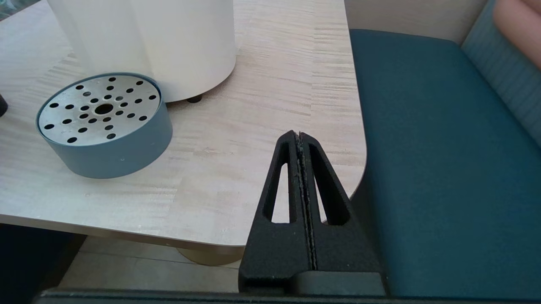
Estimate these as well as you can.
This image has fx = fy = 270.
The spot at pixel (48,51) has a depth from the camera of 46.2 centimetres.
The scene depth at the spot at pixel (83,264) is 103.8 centimetres.
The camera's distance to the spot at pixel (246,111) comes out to 35.7 centimetres.
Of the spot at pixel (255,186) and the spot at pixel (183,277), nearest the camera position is the spot at pixel (255,186).
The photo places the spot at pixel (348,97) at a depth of 38.0 centimetres.
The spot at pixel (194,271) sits 101.8 centimetres from the camera.
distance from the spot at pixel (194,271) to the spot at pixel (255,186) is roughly 88.9 centimetres
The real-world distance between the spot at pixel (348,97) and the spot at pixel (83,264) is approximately 117.3 centimetres.
